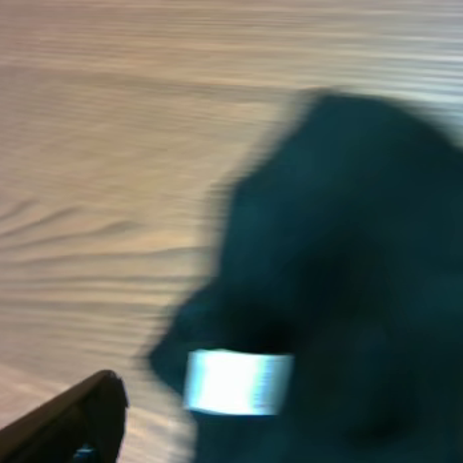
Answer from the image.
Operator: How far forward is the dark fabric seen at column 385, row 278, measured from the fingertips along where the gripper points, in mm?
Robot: about 136 mm
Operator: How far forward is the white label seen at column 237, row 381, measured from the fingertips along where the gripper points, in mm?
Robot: about 127 mm
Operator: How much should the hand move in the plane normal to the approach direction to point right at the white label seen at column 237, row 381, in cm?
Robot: left 3.3 cm, down 11.4 cm
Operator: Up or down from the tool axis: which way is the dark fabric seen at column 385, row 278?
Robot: down
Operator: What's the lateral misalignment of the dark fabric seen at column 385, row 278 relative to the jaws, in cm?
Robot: right 5.1 cm
